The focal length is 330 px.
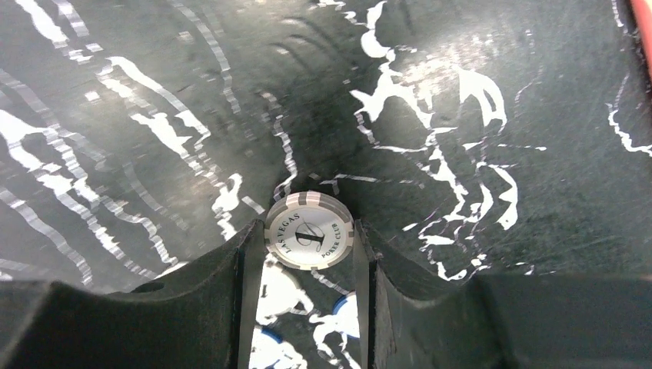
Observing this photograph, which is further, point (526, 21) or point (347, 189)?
point (347, 189)

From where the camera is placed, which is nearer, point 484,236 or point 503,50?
point 503,50

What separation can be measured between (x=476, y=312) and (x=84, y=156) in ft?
0.554

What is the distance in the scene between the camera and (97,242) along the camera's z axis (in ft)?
0.571

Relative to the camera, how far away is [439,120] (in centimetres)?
13.1

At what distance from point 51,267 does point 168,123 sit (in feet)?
0.409

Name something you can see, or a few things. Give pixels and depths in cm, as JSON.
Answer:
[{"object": "white poker chip", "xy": [309, 231], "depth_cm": 14.2}]

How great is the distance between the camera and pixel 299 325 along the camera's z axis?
199 millimetres

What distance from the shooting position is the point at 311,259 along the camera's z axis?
5.94 inches

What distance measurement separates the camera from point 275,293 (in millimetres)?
183

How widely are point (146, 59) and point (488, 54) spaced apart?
0.413 ft

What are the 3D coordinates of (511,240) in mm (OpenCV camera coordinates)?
(88, 25, 158)

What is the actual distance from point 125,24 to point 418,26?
0.104 metres

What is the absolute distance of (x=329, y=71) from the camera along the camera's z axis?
123 mm

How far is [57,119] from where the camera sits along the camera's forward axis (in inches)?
5.50

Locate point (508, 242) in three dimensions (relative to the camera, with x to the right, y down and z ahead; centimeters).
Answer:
(8.7, 2.6, 15.9)

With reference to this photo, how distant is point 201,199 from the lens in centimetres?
15.6

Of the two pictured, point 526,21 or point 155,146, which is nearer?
point 526,21
